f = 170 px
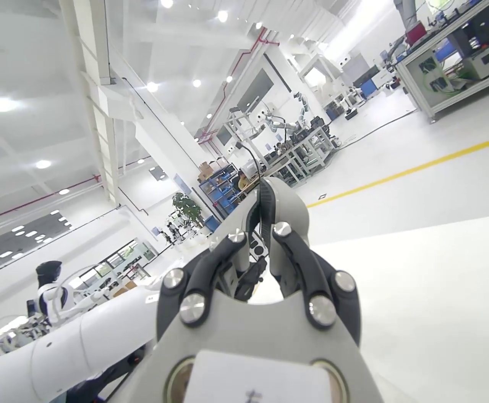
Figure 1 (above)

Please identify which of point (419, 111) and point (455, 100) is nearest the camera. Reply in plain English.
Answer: Between point (419, 111) and point (455, 100), the one that comes first in depth is point (455, 100).
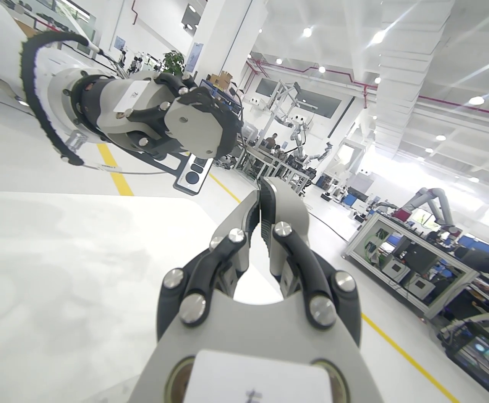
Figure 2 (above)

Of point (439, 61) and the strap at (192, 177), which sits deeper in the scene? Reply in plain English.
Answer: Looking at point (439, 61) and the strap at (192, 177), the one further back is point (439, 61).
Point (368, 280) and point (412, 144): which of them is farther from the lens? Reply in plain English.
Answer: Between point (368, 280) and point (412, 144), the object deeper in the scene is point (412, 144).
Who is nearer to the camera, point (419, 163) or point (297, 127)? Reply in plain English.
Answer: Of point (419, 163) and point (297, 127), the lower depth value goes to point (297, 127).
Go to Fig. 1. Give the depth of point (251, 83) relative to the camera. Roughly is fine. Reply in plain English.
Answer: In camera coordinates, point (251, 83) has a depth of 5.8 m.
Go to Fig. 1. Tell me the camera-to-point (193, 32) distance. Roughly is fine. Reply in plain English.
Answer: Relative to the camera, point (193, 32) sits at a depth of 3.9 m.
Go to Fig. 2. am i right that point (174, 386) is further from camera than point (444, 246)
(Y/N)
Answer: N.
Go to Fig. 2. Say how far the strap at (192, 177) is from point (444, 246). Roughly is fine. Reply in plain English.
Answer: In the real scene, the strap at (192, 177) and point (444, 246) are separated by 3.8 m, point to point.
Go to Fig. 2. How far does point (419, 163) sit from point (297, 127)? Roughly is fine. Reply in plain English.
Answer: From point (297, 127) to point (419, 163) it is 5.1 m.
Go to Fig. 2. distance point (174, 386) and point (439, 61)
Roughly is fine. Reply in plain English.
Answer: The 3D distance between point (174, 386) and point (439, 61) comes to 6.2 m.
